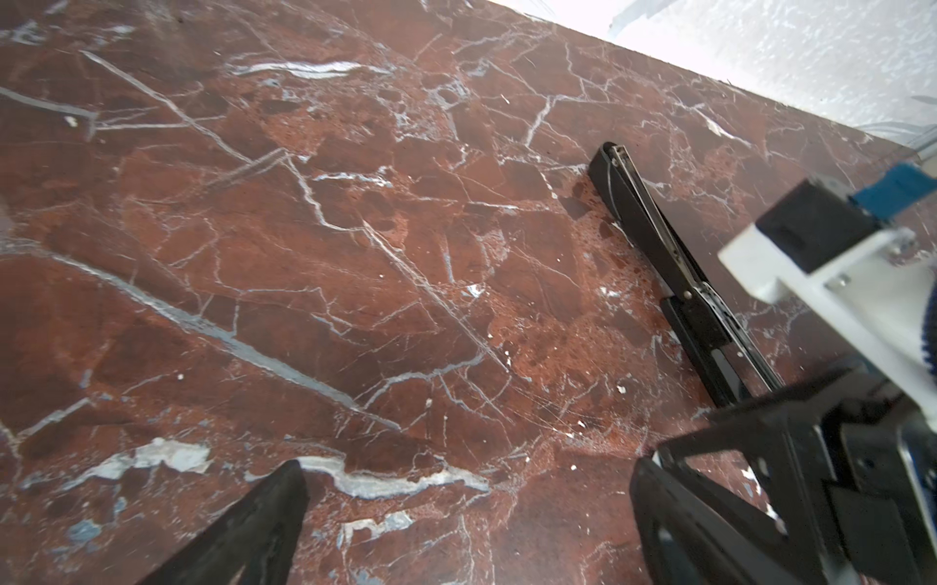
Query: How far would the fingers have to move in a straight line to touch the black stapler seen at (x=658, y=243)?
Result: ~0.25 meters
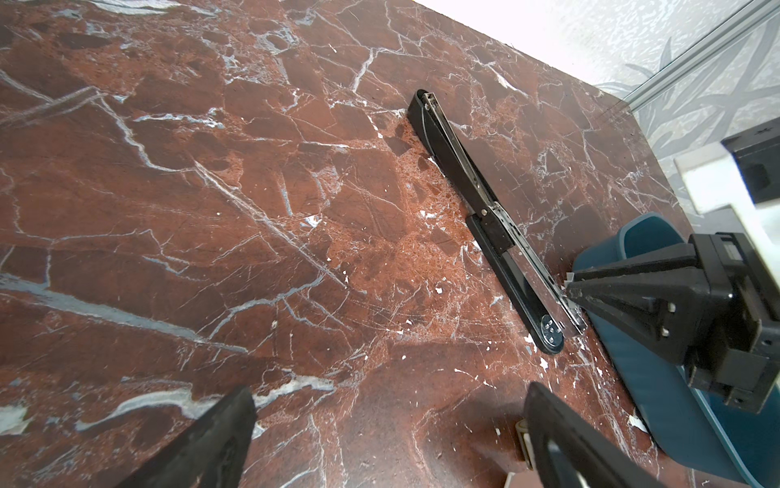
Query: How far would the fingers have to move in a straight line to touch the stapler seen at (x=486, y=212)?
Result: ~0.22 meters
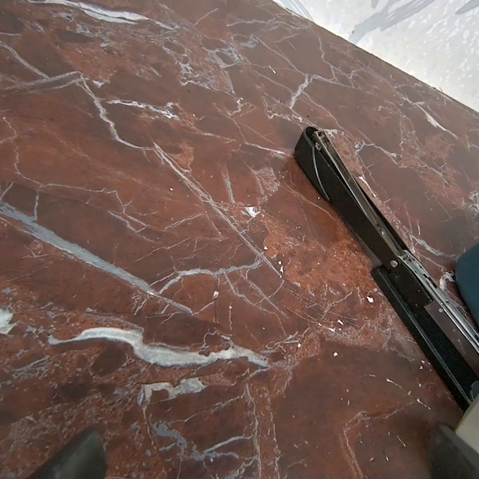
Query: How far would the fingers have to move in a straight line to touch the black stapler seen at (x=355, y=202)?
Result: ~0.24 meters
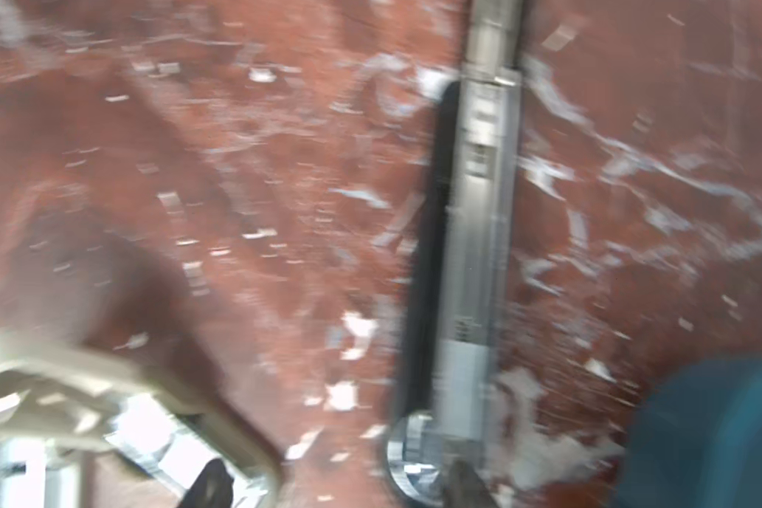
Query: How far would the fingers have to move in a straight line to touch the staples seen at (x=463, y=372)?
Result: ~0.07 meters
